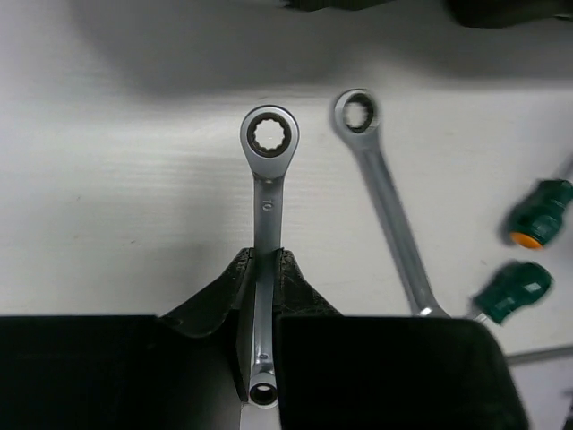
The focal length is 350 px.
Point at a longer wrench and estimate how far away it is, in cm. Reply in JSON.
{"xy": [269, 163], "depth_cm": 13.0}
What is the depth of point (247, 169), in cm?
23.7
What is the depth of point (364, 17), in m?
0.23
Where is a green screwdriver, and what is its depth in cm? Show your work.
Position in the image: (520, 284)
Endpoints: (488, 316), (539, 265)
Size in pixels = √((539 - 488)² + (316 - 265)²) = 72 px
Physical size ≈ 6.0 cm
Depth = focal length × physical size / size in pixels = 350 × 6.0 / 72 = 29.2 cm
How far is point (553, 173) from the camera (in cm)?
30.1
